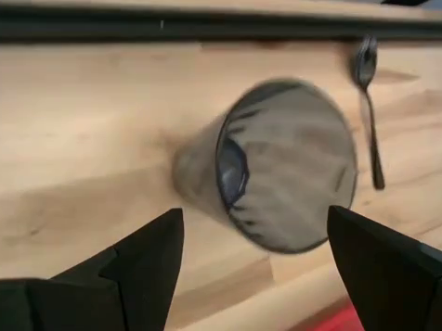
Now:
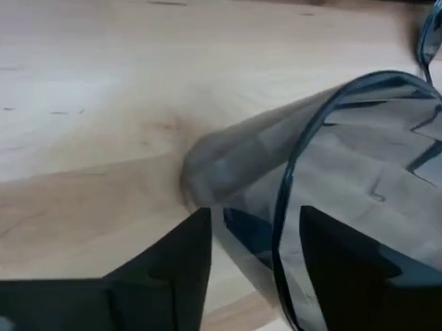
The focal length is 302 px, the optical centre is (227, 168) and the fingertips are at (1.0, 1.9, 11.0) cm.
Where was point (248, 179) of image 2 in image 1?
[205, 177]
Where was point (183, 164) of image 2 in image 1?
[173, 170]
